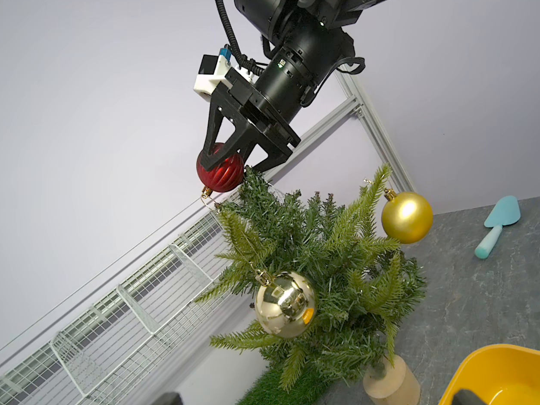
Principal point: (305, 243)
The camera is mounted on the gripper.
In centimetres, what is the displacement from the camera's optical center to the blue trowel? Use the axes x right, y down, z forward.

43.4, -5.7, 64.3

